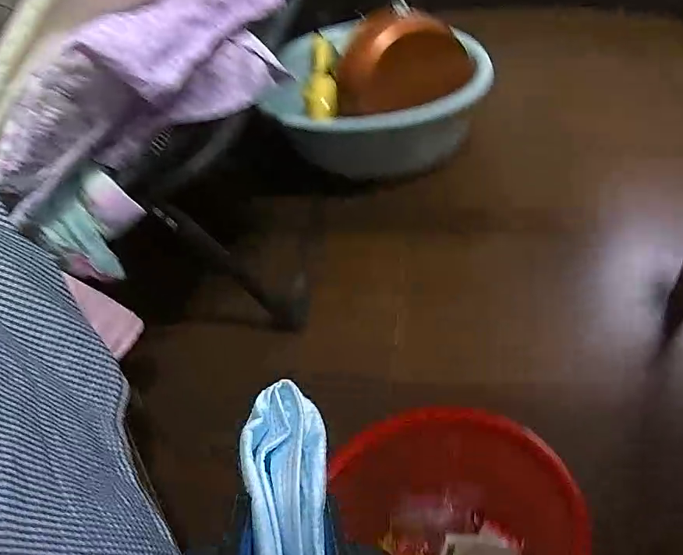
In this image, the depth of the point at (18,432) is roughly 0.273 metres.
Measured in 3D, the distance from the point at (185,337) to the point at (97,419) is 0.287 metres.
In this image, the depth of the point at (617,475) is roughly 0.415 metres.
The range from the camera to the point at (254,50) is 0.557 metres.
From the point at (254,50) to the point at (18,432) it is 0.503 metres.
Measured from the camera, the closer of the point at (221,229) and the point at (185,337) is the point at (185,337).
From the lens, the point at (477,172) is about 0.732 metres away.
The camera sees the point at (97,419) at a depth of 0.399 metres.
